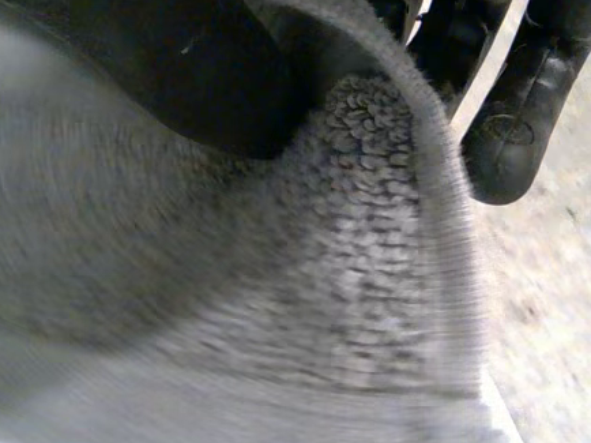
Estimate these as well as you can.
Distance from camera to pixel (553, 420): does it exceed 20 cm? Answer: Yes.
Is distance camera to pixel (519, 210) smaller than 100 cm? Answer: Yes.
Can you tell how far pixel (544, 173) is from the camera? Answer: Around 58.2 cm.
how far between pixel (553, 420) and pixel (546, 187) Answer: Around 25.6 cm.
What distance separates pixel (584, 168) from pixel (558, 312)? Answer: Around 16.0 cm.
How much distance separates the camera from pixel (546, 187)? Answer: Around 58.1 cm.
Give the 3D distance separating pixel (544, 173) and pixel (539, 237). Answer: Around 7.2 cm.
